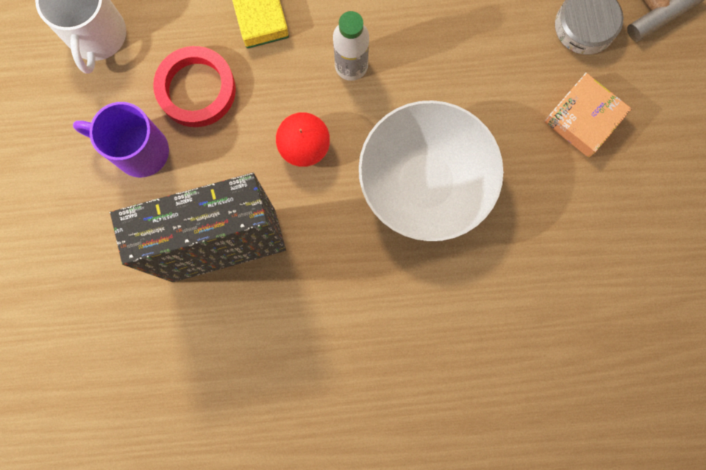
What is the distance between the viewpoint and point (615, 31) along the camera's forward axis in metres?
0.952

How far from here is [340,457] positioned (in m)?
0.901

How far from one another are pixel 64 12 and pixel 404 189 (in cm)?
52.2

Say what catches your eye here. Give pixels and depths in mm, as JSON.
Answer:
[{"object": "box", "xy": [587, 115], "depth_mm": 939}]

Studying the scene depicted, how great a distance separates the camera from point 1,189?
95.6 centimetres

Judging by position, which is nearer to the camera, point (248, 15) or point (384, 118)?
point (384, 118)

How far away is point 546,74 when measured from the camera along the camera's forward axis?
979mm

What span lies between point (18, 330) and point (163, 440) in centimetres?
24.0

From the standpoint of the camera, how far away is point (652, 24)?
0.964 m

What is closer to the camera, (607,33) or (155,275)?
(155,275)

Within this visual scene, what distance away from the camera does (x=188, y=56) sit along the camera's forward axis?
0.959 m

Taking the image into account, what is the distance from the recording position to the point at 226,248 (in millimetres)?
805

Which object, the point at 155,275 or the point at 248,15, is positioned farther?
the point at 248,15

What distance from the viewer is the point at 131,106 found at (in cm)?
87.7

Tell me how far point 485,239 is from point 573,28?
0.308 metres

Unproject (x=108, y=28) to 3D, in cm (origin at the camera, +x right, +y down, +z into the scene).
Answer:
(-32.1, -27.2, 93.3)

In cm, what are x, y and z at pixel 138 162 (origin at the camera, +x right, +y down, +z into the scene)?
(-27.0, -9.1, 89.5)

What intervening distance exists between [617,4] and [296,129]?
0.468 metres
